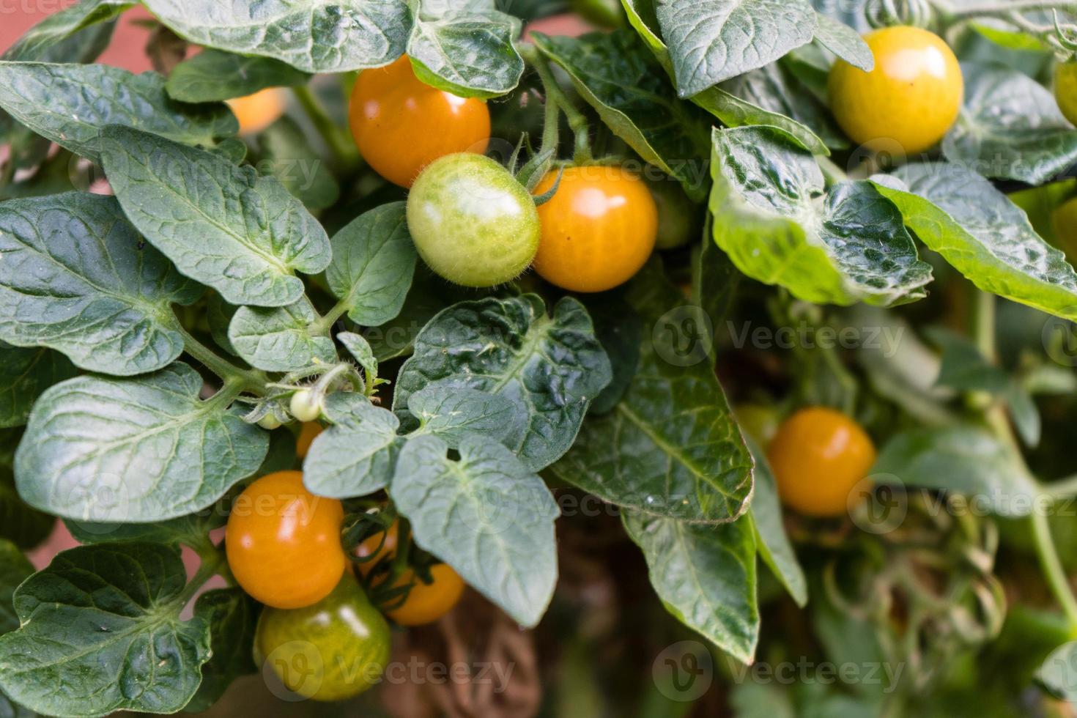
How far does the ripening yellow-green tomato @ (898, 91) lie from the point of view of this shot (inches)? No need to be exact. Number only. 9
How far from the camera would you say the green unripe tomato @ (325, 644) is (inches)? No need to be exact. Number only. 9
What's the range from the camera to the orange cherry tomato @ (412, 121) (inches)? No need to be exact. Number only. 8
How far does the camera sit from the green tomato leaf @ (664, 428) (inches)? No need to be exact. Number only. 9
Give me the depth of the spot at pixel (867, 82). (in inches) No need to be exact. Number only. 9
